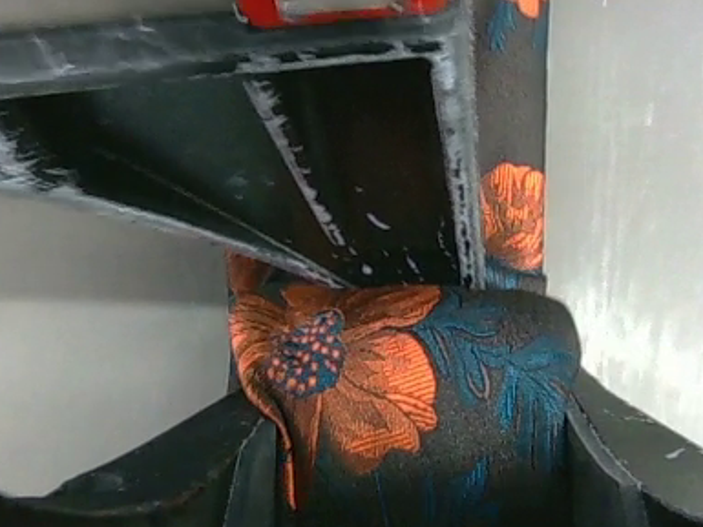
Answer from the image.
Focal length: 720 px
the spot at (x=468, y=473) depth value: 99 mm
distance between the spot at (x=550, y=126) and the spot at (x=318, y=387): 86 mm
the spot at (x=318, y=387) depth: 103 mm
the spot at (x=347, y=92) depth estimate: 80 mm
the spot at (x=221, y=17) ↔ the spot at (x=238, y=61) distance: 4 mm
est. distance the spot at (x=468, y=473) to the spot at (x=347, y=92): 55 mm
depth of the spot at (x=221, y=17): 69 mm
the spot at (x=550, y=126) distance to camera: 155 mm
